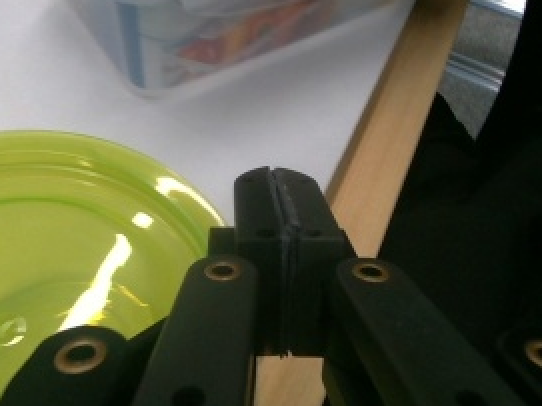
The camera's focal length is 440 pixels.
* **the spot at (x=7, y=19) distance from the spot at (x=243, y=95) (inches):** 5
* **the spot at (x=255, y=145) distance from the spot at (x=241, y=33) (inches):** 2
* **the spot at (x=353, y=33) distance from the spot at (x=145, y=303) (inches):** 8
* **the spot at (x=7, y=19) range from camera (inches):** 9
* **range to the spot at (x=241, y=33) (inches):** 8
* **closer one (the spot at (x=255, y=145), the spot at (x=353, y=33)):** spot at (x=255, y=145)
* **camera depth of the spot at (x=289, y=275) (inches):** 3
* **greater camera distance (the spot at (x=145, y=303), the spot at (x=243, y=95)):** spot at (x=243, y=95)
